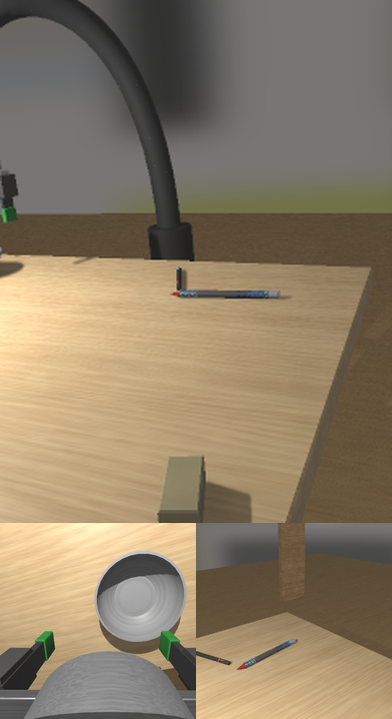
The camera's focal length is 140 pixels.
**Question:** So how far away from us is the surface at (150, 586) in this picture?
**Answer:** Maybe 21.0 centimeters.

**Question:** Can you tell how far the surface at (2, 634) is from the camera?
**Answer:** About 26.1 centimeters from the camera.

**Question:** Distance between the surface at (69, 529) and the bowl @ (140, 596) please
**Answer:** My estimate is 14.0 centimeters.

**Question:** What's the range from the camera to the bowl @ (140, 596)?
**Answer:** Its depth is about 21.6 centimeters.

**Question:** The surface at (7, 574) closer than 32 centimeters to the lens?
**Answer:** Yep.

